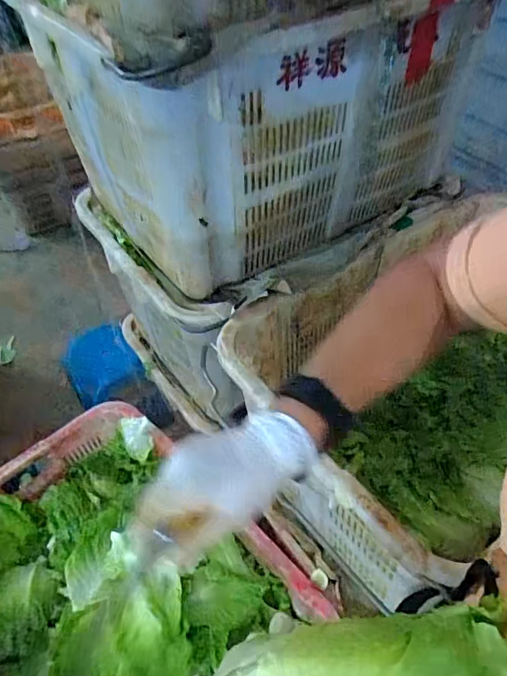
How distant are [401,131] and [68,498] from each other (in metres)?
0.890

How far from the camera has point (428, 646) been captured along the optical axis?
27.5cm

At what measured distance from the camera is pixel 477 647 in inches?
10.73

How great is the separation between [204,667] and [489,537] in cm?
49.5

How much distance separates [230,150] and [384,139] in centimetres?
28.0

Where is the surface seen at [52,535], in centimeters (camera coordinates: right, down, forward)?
(-39.2, 38.9, 91.1)

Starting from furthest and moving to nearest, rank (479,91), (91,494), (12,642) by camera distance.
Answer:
(479,91) → (91,494) → (12,642)

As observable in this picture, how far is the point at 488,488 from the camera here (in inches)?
27.22

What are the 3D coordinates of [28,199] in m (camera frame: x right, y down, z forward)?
(-0.974, -0.596, 2.154)

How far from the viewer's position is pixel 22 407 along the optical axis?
1.628 m

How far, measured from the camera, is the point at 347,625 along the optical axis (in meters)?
0.310

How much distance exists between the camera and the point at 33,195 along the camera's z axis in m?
2.141

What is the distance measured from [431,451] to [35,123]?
189.0 cm

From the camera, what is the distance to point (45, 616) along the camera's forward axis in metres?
0.786

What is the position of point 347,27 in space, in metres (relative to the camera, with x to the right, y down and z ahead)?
(0.108, -0.350, 0.560)

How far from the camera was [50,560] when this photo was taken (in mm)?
833

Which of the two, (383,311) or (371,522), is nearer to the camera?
(383,311)

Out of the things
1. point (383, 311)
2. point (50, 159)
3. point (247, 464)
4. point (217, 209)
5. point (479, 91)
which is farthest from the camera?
point (50, 159)

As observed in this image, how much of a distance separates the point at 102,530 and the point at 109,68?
0.715 metres

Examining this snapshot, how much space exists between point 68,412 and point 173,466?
1522 millimetres

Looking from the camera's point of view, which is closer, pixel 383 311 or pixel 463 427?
pixel 383 311

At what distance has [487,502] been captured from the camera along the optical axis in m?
0.677

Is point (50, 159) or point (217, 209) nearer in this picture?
point (217, 209)
